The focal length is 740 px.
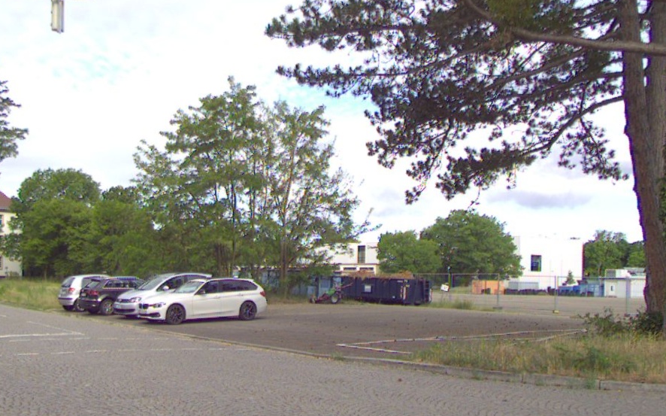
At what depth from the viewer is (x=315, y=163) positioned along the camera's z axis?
3787cm

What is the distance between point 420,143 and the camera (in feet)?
71.4

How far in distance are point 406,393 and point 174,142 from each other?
28147 mm

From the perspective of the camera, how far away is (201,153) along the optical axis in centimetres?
3476

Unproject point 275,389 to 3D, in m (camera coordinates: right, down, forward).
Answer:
(-0.73, 2.21, 9.32)

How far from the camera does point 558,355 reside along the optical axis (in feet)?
42.8

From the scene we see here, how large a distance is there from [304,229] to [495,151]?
70.5 ft

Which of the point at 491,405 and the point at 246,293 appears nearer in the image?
the point at 491,405

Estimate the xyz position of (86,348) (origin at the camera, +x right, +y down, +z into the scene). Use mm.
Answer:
(-4598, 2507, 13159)

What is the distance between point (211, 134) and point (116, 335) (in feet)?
64.3

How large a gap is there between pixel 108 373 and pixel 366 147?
42.3ft

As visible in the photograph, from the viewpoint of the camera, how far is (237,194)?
36.0m

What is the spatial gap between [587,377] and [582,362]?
0.57m

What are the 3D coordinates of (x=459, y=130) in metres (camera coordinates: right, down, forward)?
(3.44, -2.05, 21.80)

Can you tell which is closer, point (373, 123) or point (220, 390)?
point (220, 390)

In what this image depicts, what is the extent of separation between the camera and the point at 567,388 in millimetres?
10763

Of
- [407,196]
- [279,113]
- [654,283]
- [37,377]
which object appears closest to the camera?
[37,377]

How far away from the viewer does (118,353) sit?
41.6ft

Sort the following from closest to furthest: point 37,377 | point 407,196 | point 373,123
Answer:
point 37,377 → point 373,123 → point 407,196

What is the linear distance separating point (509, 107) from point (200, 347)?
46.9 feet

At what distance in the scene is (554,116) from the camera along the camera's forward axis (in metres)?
21.1

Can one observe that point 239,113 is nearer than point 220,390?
No

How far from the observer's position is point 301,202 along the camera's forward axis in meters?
36.8
